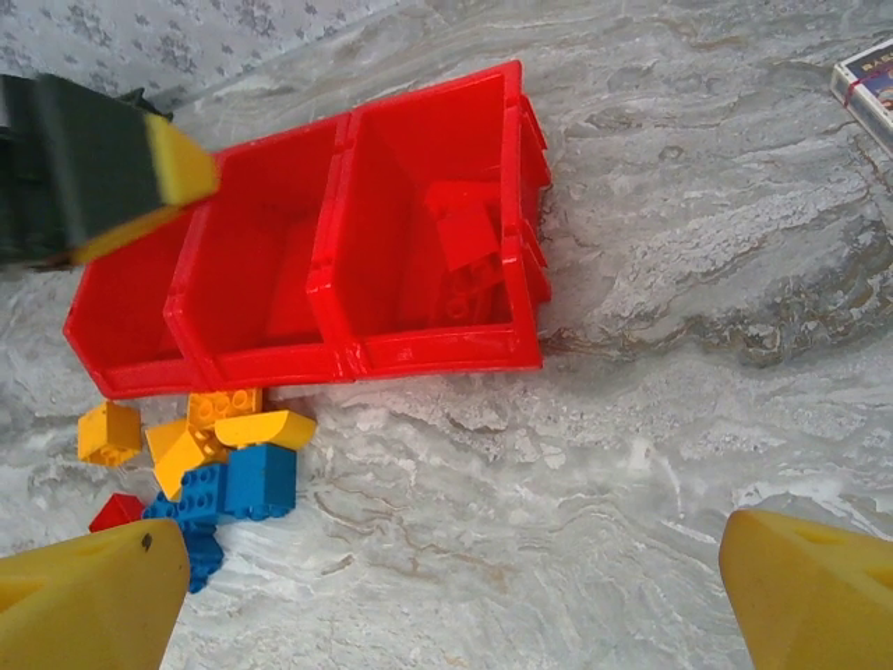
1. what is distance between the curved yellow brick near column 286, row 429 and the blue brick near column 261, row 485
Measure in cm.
around 3.8 cm
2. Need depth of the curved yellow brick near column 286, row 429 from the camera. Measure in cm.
around 35.6 cm
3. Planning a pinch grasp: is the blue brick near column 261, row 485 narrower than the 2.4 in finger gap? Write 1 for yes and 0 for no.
1
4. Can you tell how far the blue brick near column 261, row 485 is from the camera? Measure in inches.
around 13.4 in
